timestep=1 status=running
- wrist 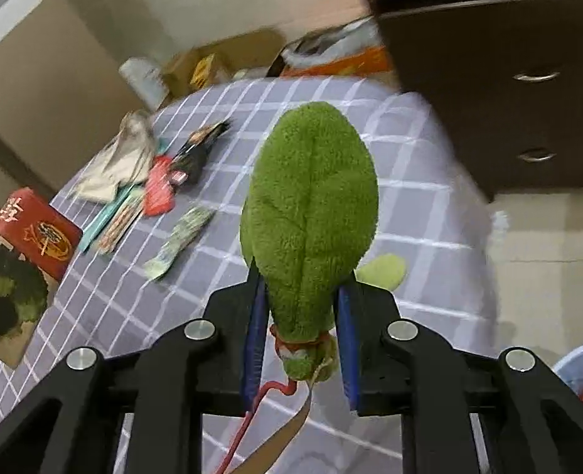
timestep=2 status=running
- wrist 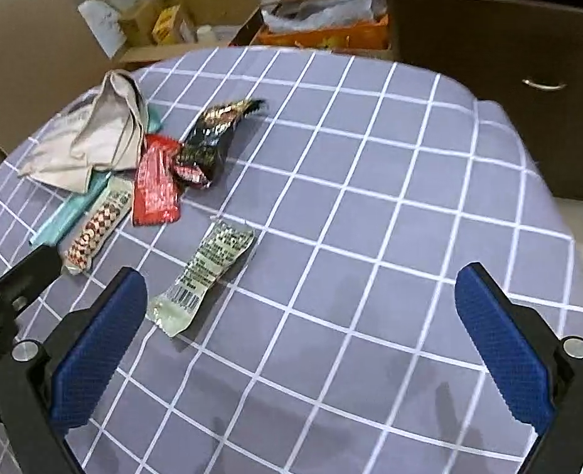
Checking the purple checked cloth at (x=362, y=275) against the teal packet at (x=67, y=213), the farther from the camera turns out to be the teal packet.
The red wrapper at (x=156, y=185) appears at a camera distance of 24.7 centimeters.
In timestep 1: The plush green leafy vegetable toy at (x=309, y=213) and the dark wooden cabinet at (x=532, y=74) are 69.8 centimeters apart.
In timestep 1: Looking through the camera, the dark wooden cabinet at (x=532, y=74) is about 56.5 centimeters away.
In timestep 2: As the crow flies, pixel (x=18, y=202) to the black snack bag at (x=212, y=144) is 22.0 centimeters.
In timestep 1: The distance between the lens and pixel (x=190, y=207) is 32.8 centimeters.
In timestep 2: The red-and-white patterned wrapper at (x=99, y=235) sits 24.5 centimeters from the camera.
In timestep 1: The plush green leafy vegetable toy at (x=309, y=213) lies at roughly 9.7 centimeters from the camera.
